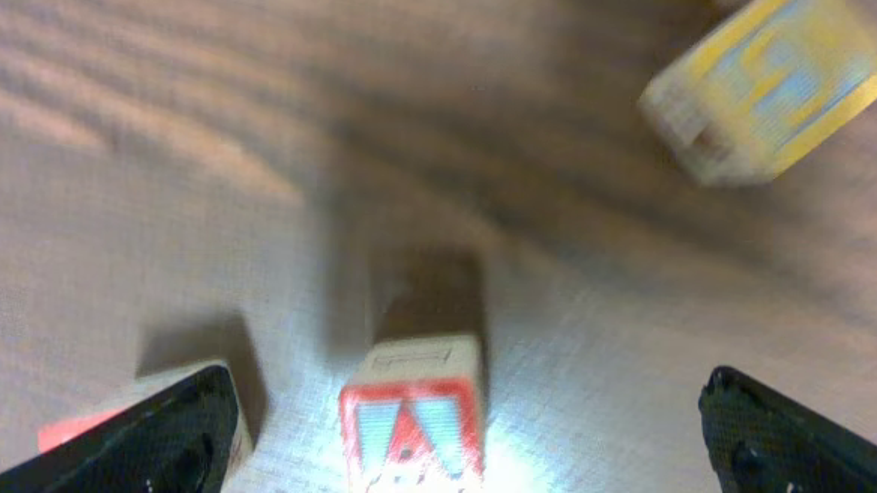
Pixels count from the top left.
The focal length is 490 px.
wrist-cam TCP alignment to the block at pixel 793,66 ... Right by 0.067 metres; up by 0.058 metres.
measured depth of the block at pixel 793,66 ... 0.097 metres.
